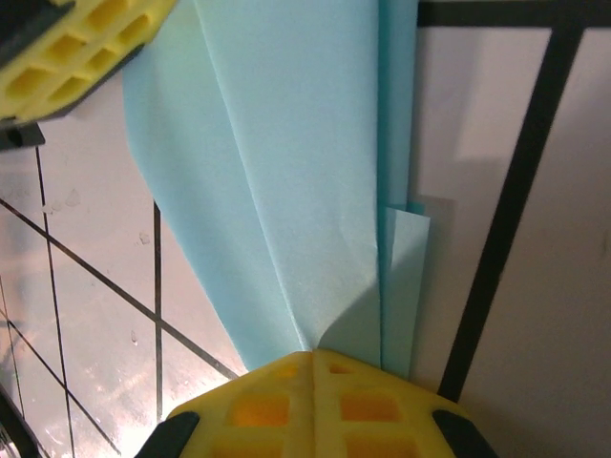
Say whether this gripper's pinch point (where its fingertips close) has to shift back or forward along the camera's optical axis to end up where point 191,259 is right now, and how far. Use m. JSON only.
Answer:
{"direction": "forward", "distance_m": 0.024}

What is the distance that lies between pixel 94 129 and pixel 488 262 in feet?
0.461

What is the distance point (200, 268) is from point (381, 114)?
73 mm

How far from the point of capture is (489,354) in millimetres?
68

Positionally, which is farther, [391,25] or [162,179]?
[162,179]

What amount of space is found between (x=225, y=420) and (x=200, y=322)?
0.206ft

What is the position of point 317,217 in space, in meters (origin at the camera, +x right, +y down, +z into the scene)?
(0.003, -0.003, 0.082)

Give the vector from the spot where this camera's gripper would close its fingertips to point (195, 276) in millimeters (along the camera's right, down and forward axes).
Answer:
(-37, -21, 26)

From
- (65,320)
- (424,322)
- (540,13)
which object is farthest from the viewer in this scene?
(65,320)

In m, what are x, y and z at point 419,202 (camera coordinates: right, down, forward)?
(0.021, -0.006, 0.070)

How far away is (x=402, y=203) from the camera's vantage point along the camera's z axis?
7.1cm

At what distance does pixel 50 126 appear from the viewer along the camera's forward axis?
0.534 ft

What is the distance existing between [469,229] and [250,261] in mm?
57

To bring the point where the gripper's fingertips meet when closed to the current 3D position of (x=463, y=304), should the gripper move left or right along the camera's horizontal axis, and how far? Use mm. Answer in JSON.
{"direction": "right", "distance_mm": 27}

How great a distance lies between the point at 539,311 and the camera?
0.061m

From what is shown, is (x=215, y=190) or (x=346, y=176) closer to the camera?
(x=346, y=176)

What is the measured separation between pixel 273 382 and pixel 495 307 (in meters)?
0.044

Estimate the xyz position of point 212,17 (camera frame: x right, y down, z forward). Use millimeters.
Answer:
(-21, -48, 84)

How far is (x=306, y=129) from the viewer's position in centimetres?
7.8

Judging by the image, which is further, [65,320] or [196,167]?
[65,320]

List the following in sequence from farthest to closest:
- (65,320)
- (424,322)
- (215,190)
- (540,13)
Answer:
(65,320) → (215,190) → (424,322) → (540,13)

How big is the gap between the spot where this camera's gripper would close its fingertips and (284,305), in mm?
18

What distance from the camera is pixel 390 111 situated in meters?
0.068

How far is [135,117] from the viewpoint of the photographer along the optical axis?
118 mm

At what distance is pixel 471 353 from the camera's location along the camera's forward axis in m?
0.070

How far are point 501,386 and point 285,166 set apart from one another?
60 millimetres

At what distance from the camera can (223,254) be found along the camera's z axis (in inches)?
4.22
